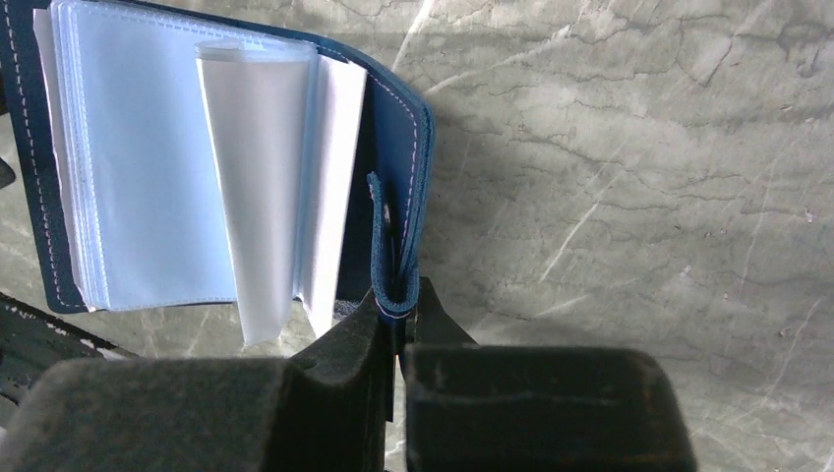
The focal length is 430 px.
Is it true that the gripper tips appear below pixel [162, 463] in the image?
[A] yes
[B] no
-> B
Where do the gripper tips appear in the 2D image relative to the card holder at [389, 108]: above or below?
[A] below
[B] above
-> A
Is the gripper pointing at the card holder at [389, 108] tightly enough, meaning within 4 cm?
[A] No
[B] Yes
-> A
